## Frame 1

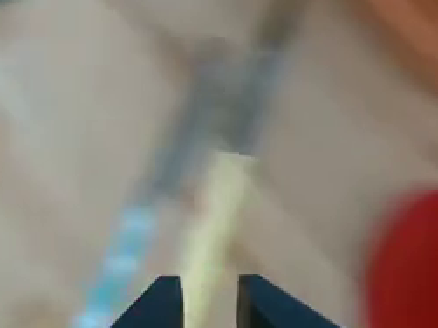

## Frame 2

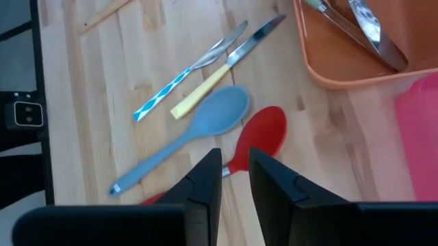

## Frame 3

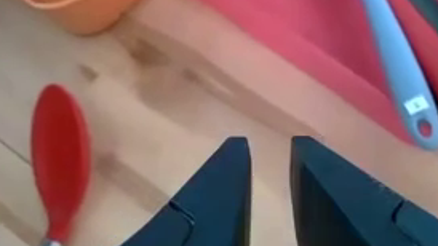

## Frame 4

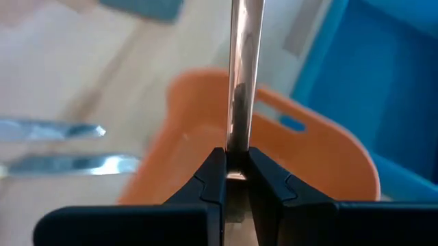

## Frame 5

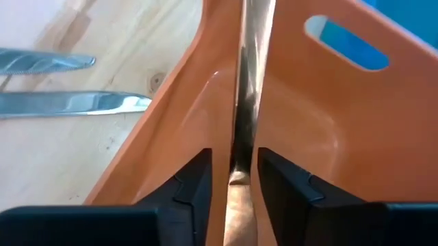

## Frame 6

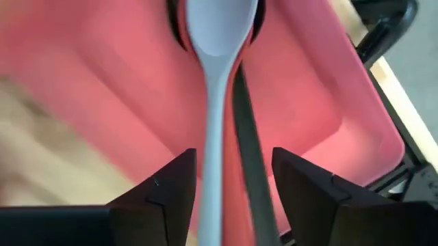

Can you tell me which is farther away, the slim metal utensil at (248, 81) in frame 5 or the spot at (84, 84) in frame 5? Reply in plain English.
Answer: The spot at (84, 84) in frame 5 is the more distant one.
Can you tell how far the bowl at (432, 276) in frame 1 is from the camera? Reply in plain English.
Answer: Roughly 0.278 meters from the viewpoint.
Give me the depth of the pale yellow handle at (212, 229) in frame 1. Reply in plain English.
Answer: Close to 0.318 meters.
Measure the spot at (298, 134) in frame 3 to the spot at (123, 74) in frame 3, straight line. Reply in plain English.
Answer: The distance is about 0.146 meters.
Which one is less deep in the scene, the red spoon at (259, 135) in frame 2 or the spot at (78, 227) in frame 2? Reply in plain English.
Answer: The spot at (78, 227) in frame 2 is nearer the lens.
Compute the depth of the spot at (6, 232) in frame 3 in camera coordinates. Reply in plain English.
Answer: Roughly 0.391 meters.
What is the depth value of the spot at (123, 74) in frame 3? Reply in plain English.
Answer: Somewhere near 0.419 meters.
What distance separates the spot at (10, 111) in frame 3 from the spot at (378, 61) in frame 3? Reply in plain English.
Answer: Straight line: 0.292 meters.
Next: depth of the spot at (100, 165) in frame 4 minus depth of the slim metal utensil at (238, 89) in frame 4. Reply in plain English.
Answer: It's 0.094 meters farther away.
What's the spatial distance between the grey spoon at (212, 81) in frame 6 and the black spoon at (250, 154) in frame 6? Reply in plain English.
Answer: Just about 0.066 meters.
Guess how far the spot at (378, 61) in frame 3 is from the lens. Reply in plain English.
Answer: That's 0.399 meters.
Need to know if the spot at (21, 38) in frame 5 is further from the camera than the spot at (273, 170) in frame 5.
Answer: yes
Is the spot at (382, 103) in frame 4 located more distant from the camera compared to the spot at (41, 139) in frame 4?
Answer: yes
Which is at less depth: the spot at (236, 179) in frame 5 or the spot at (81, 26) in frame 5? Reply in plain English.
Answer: The spot at (236, 179) in frame 5 sits closer.
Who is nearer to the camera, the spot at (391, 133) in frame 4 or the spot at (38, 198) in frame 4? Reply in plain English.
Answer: the spot at (38, 198) in frame 4
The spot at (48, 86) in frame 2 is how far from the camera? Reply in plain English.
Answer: Around 0.426 meters.
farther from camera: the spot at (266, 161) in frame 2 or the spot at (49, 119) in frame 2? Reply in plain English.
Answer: The spot at (49, 119) in frame 2 is further.
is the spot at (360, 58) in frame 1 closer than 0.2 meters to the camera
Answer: no
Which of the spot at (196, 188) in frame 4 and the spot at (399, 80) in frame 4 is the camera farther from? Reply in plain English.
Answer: The more distant is the spot at (399, 80) in frame 4.
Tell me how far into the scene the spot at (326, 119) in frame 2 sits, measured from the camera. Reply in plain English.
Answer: The spot at (326, 119) in frame 2 sits about 0.289 meters away.
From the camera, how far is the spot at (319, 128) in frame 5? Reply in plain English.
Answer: Close to 0.169 meters.
